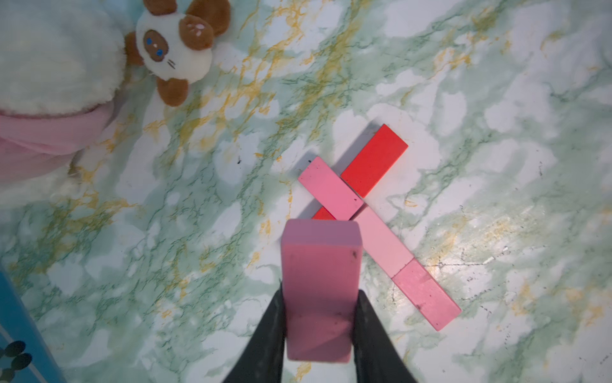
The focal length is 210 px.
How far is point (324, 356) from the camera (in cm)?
8.9
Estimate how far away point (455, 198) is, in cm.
20.4
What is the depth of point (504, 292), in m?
0.202
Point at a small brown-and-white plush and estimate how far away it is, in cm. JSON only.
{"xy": [169, 44], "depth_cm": 19.0}
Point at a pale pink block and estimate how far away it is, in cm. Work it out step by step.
Pixel: (319, 180)
Opposite edges: (307, 167), (353, 214)
Apparent span = sqrt((353 - 307)**2 + (214 - 167)**2) = 66 px
True span ~ 6.0 cm
Distance from the camera = focal length * true span / apparent span = 210 * 6.0 / 66 = 19.1 cm
